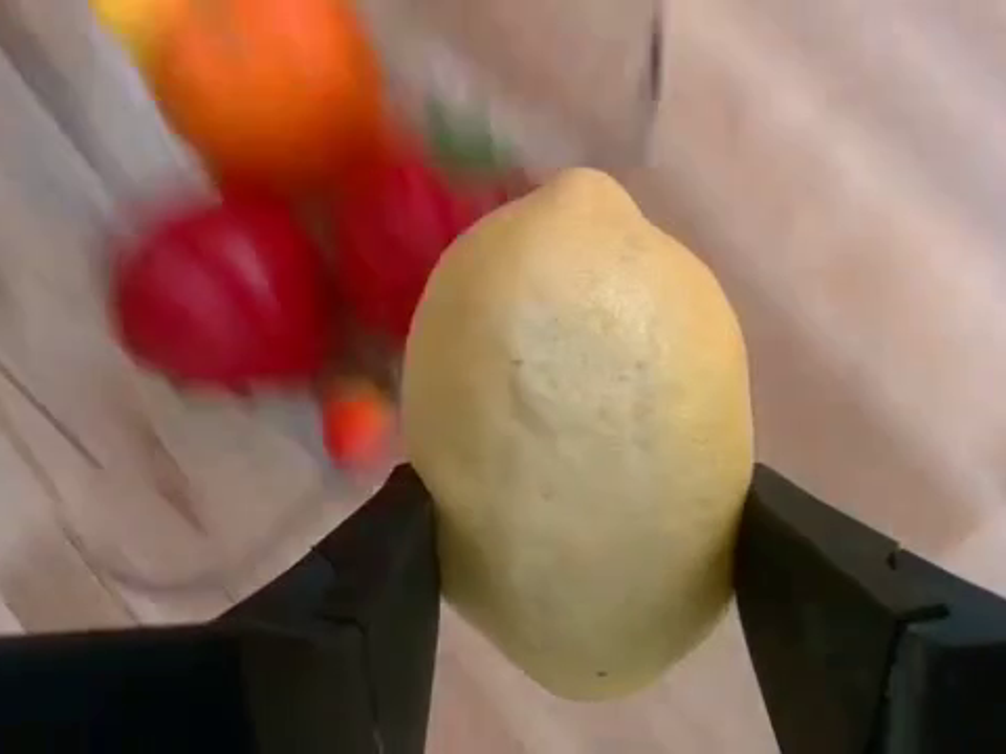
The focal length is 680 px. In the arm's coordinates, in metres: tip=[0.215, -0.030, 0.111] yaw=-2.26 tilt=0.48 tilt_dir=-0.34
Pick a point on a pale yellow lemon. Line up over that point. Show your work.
Pale yellow lemon: pixel (575, 428)
Going straight down, the gripper lands at: (602, 496)
Gap right in the picture ≈ -0.001 m
Gap up in the picture ≈ 0.011 m
Picture right, in the arm's axes = (cos(yaw), sin(yaw)) = (cos(-2.26), sin(-2.26)) = (-0.636, -0.772)
Picture up, in the arm's axes = (-sin(yaw), cos(yaw)) = (0.772, -0.636)
Move = gap right * picture right + gap up * picture up = -0.001 * (-0.636, -0.772) + 0.011 * (0.772, -0.636) = (0.009, -0.006) m
Goal = tip + move = (0.215, -0.030) + (0.009, -0.006) = (0.224, -0.036) m
Length of the move = sqrt(0.009^2 + (-0.006)^2) = 0.011 m
Lined up before moving (within 0.02 m)? 0.011 < 0.02, so yes
